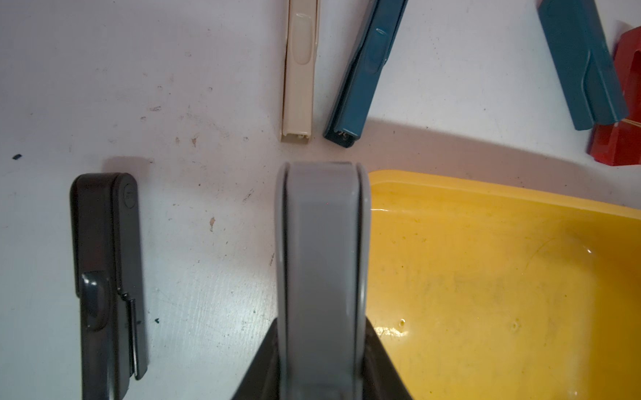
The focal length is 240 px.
Tell me the distance from the viewpoint to pixel (571,17).
Answer:
24.1 cm
What's the z-distance of pixel (428,149) from the camera?
Answer:
23.6 cm
how much behind pixel (211,7) is pixel (499,104)
Answer:
6.3 cm
Estimate depth: pixel (402,323).
Answer:
23.6 cm
how far away is pixel (544,154) from the camera in this shot
Answer:
26.8 cm
Guess how far pixel (130,364) is from the lens.
Answer:
16.9 cm
I'd like to know the distance between pixel (130,364) and pixel (571,17).
Answer:
47.5 cm
Distance, pixel (402,323) to pixel (428,149)?
Answer:
15.7 cm
